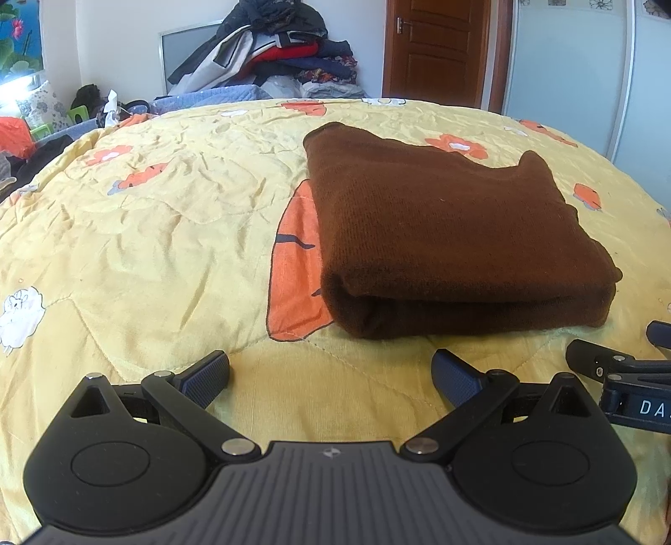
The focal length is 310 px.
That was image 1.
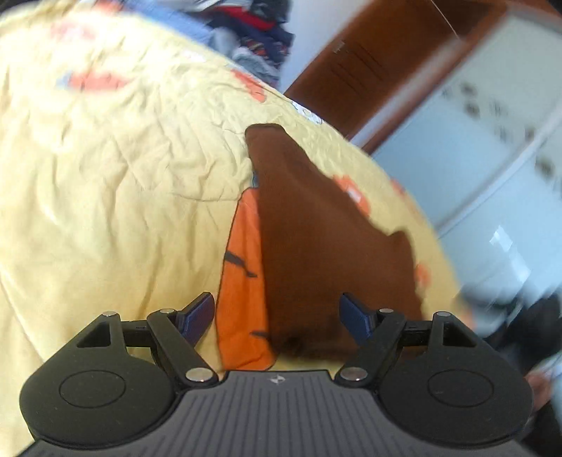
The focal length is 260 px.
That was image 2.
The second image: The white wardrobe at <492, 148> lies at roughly 83 cm from the camera.
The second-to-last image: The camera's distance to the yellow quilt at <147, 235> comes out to 22 cm.
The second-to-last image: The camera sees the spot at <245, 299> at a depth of 17 cm.
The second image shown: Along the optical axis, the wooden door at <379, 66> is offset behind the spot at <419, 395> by 196 cm.
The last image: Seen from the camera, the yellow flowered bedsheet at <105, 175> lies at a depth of 15 cm.
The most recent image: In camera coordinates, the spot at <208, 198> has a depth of 20 cm.
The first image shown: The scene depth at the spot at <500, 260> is 15 cm.
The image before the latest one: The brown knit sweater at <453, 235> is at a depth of 16 cm.
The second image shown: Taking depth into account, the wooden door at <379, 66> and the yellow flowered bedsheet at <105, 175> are 265 cm apart.
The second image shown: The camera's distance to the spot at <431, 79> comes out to 120 cm.
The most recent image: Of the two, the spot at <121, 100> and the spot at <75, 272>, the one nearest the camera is the spot at <75, 272>.
